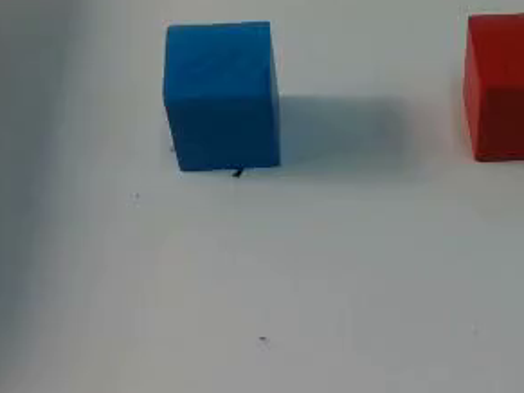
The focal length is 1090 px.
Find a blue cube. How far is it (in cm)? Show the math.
Pixel: (222, 98)
Endpoints: (216, 23), (224, 169)
Span in the image = √((224 - 216)² + (169 - 23)²) = 146 px
Physical span ≈ 6.6 cm
Depth = focal length × physical span / span in the image = 1090 × 6.6 / 146 = 49.3 cm
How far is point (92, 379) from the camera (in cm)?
42.9
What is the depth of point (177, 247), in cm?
47.3
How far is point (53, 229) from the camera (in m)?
0.481
